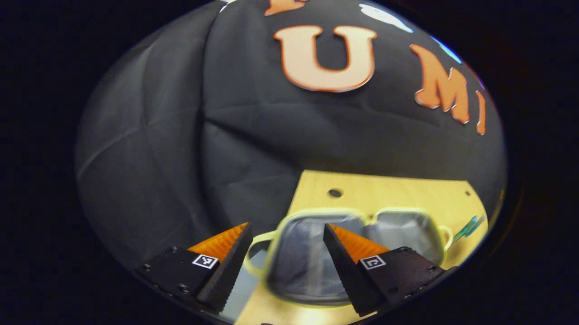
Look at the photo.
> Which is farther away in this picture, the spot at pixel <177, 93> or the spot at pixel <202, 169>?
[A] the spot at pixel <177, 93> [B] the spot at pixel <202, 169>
B
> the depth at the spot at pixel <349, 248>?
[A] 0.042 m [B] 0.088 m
B
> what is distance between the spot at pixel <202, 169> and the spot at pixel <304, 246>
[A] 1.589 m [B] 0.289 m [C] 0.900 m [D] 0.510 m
D
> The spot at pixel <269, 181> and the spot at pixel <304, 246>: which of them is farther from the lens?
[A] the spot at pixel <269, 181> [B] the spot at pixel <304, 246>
A
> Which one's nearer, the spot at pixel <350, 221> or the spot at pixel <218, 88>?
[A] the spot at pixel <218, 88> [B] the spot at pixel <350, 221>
B
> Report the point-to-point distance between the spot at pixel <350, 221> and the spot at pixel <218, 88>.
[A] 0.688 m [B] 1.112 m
A
